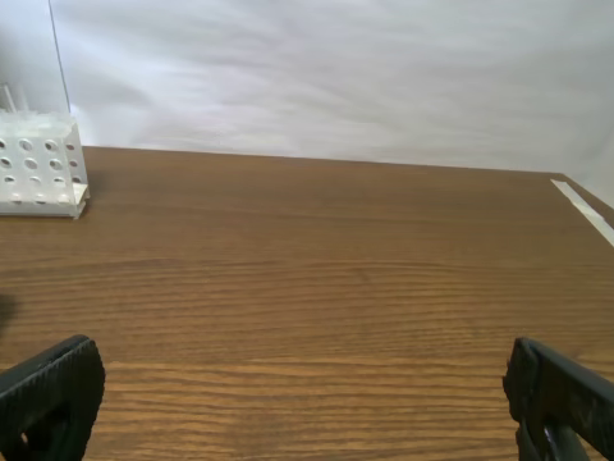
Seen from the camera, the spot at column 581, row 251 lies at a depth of 502 millimeters.
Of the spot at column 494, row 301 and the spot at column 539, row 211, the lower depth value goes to the spot at column 494, row 301.
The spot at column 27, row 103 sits 546 millimeters from the camera.
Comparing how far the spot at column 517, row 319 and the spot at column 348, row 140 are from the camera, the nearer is the spot at column 517, row 319.
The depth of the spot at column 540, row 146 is 678 millimeters.
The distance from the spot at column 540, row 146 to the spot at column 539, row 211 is 158 millimeters.
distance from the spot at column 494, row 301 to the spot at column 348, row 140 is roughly 328 millimeters
